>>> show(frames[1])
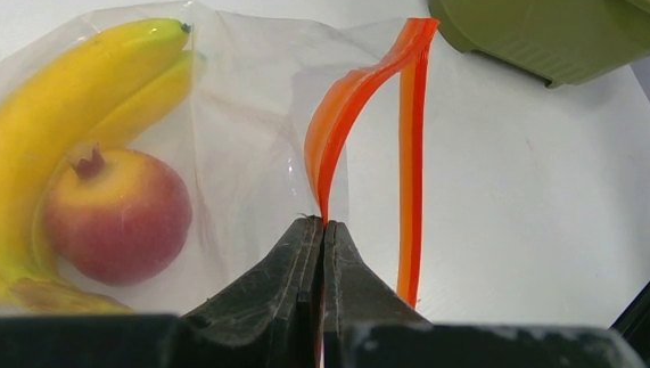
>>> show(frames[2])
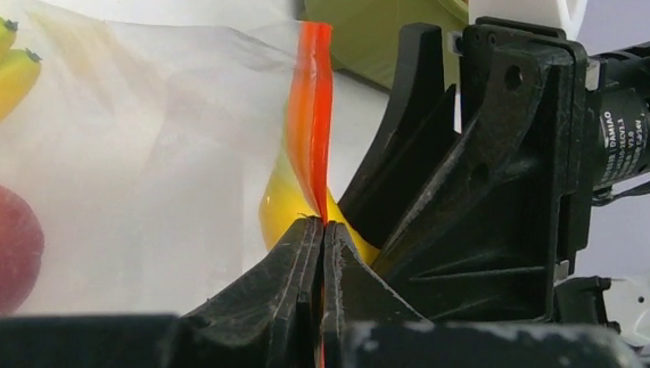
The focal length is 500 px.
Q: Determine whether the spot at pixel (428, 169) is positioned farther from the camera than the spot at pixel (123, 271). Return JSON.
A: {"answer": false}
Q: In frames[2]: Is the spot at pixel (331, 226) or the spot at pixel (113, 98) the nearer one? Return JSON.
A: {"answer": "spot at pixel (331, 226)"}
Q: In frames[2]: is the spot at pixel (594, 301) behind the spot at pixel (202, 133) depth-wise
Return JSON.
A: {"answer": true}
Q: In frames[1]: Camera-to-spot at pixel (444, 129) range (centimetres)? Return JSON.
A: {"answer_cm": 48.8}
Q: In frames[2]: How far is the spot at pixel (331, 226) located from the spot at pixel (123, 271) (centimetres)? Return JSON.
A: {"answer_cm": 23.6}
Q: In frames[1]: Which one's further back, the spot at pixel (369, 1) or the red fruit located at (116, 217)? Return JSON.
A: {"answer": "spot at pixel (369, 1)"}
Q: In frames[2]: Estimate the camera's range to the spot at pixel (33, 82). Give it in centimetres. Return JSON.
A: {"answer_cm": 33.2}
